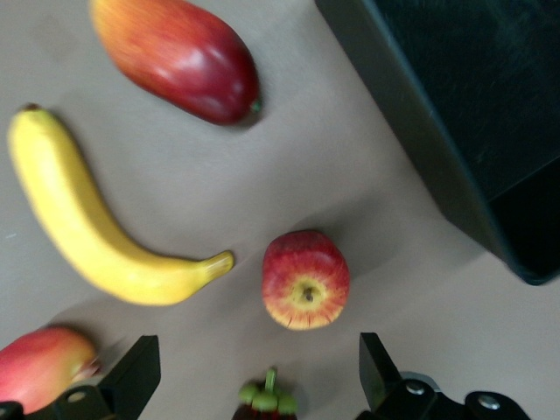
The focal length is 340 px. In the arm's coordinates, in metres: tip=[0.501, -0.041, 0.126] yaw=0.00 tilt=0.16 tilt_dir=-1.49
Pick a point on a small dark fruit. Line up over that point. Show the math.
Small dark fruit: pixel (267, 404)
Spot straight below the gripper: (266, 275)
Error right in the picture ≈ -0.004 m
Error up in the picture ≈ -0.129 m
Picture right, in the arm's axes = (cos(yaw), sin(yaw)) = (cos(0.00), sin(0.00)) = (1.000, 0.000)
Picture up, in the arm's axes = (-sin(yaw), cos(yaw)) = (0.000, 1.000)
Move = error right * picture right + error up * picture up = -0.004 * (1.000, 0.000) + (-0.129) * (0.000, 1.000) = (-0.004, -0.129) m
Target = tip + move = (0.501, -0.041) + (-0.004, -0.129) = (0.497, -0.170) m
Length of the move = sqrt((-0.004)^2 + (-0.129)^2) = 0.129 m
Lined up to begin with (within 0.02 m)? 0.129 >= 0.02, so no
